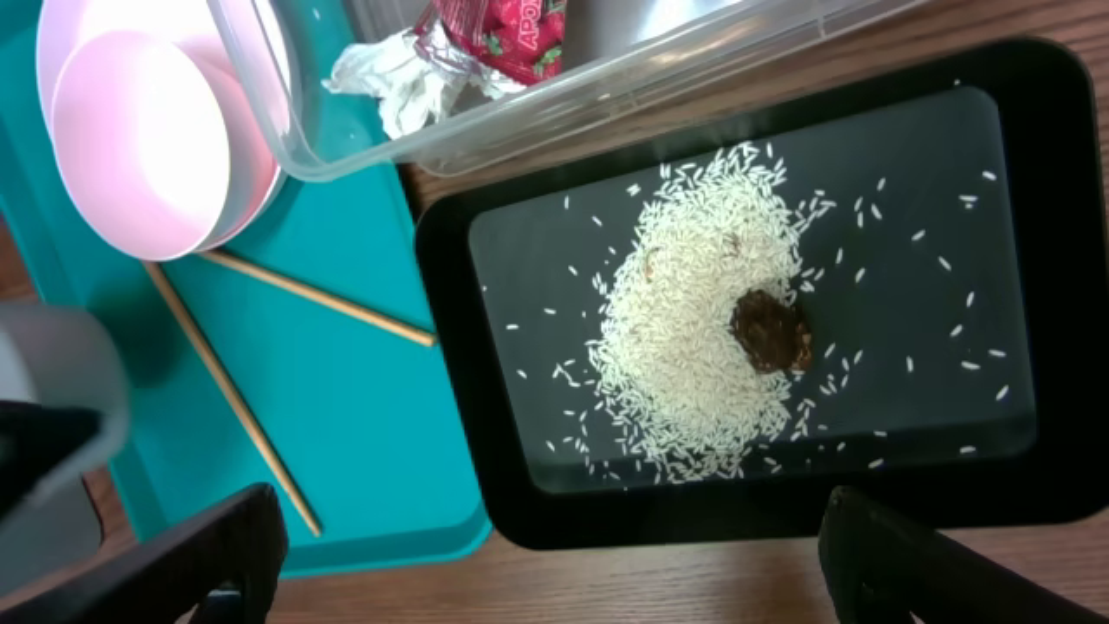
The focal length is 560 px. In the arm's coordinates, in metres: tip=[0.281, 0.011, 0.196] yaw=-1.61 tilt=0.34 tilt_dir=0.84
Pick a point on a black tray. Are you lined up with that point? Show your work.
Black tray: at (1014, 111)
Where the gripper would land: (655, 297)
Offset right in the image ≈ 0.141 m
Offset up in the image ≈ 0.085 m
Image right, in the arm's axes = (cos(yaw), sin(yaw)) = (cos(-1.61), sin(-1.61)) = (-0.039, -0.999)
Image up, in the arm's axes = (-sin(yaw), cos(yaw)) = (0.999, -0.039)
Move = offset right × image right + offset up × image up = 0.141 × (-0.039, -0.999) + 0.085 × (0.999, -0.039) = (0.079, -0.144) m
Target = tip + move = (0.281, 0.011) + (0.079, -0.144) = (0.360, -0.133) m
Length of the move = √(0.079² + (-0.144)²) = 0.164 m
Lined up (within 0.02 m)? 0.164 ≥ 0.02, so no
